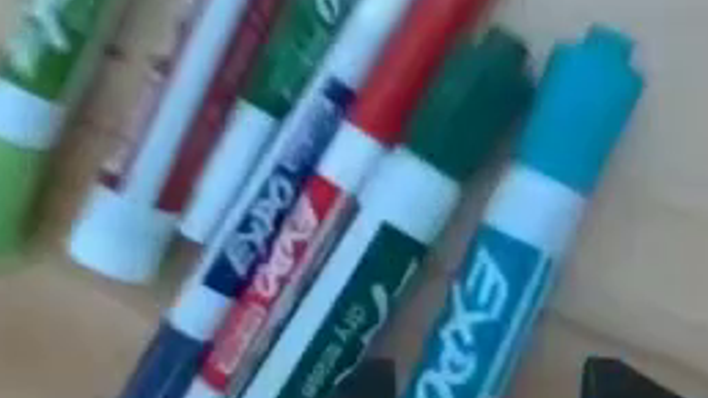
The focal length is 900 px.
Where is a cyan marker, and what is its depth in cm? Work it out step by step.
Position in the image: (509, 338)
Opposite edges: (443, 302), (528, 339)
Span in the image = √((528 − 443)² + (339 − 302)²) = 93 px
Physical span ≈ 1.7 cm
Depth = focal length × physical span / span in the image = 900 × 1.7 / 93 = 16.5 cm
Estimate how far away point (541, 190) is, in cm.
16.0
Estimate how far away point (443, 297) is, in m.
0.179
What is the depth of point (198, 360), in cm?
18.1
